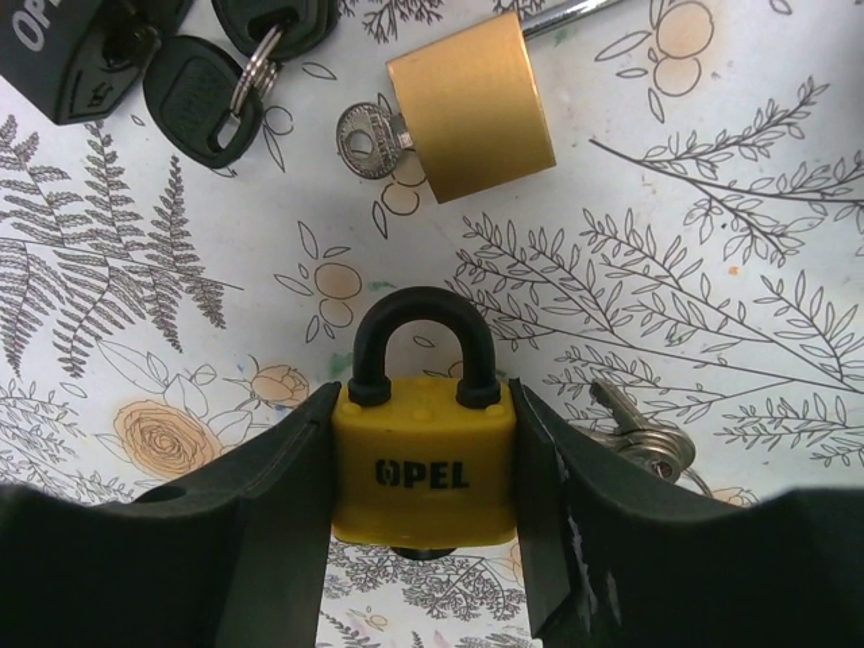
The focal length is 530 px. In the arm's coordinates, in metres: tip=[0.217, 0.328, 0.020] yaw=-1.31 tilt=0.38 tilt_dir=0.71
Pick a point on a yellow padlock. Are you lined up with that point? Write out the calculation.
Yellow padlock: at (424, 444)
Going straight down, the gripper lands at: (427, 398)
Gap right in the image ≈ 0.005 m
Gap up in the image ≈ 0.009 m (measured parallel to the ground, though from here the point appears below the landing spot)
Image right, in the arm's axes = (cos(yaw), sin(yaw)) = (cos(-1.31), sin(-1.31)) = (0.258, -0.966)
Image up, in the arm's axes = (-sin(yaw), cos(yaw)) = (0.966, 0.258)
Move = gap right × image right + gap up × image up = 0.005 × (0.258, -0.966) + 0.009 × (0.966, 0.258) = (0.010, -0.003) m
New position = tip + move = (0.217, 0.328) + (0.010, -0.003) = (0.227, 0.325) m
Distance to move = √(0.010² + (-0.003)²) = 0.010 m
Lined up (within 0.02 m)? 0.010 < 0.02, so yes
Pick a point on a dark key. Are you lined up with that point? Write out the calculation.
Dark key: at (191, 80)
Going straight down, the gripper lands at: (427, 398)
Gap right in the image ≈ -0.043 m
Gap up in the image ≈ 0.083 m
Image right, in the arm's axes = (cos(yaw), sin(yaw)) = (cos(-1.31), sin(-1.31)) = (0.258, -0.966)
Image up, in the arm's axes = (-sin(yaw), cos(yaw)) = (0.966, 0.258)
Move = gap right × image right + gap up × image up = -0.043 × (0.258, -0.966) + 0.083 × (0.966, 0.258) = (0.069, 0.063) m
New position = tip + move = (0.217, 0.328) + (0.069, 0.063) = (0.286, 0.391) m
Distance to move = √(0.069² + 0.063²) = 0.093 m
Lined up (within 0.02 m)? 0.093 ≥ 0.02, so no
